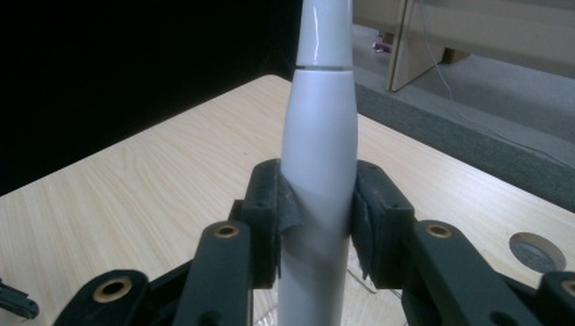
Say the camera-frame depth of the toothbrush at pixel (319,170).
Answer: ~85 mm
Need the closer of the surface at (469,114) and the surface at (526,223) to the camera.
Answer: the surface at (526,223)
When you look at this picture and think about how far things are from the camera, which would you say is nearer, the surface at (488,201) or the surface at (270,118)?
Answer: the surface at (488,201)
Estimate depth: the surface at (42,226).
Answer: ~382 mm
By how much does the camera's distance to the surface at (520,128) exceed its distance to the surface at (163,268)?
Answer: ~1137 mm
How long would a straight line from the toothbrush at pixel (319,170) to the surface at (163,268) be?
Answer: ~307 mm
